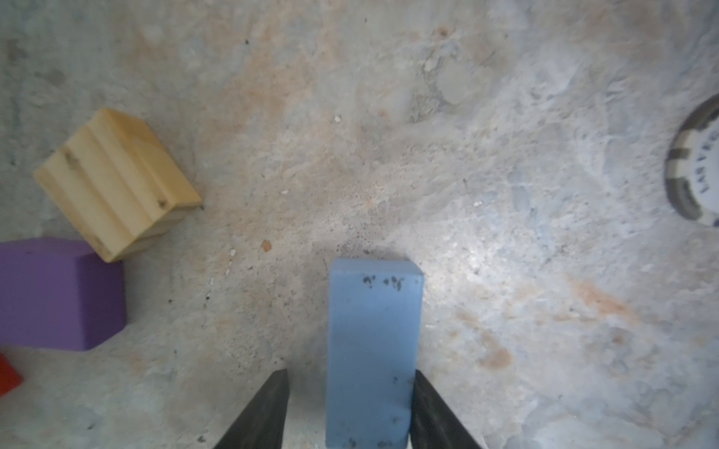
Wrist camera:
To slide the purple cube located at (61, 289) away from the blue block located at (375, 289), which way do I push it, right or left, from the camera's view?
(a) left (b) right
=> a
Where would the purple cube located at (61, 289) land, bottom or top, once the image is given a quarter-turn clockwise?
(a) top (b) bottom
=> a
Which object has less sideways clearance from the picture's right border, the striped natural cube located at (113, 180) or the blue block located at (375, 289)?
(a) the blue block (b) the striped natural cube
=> a
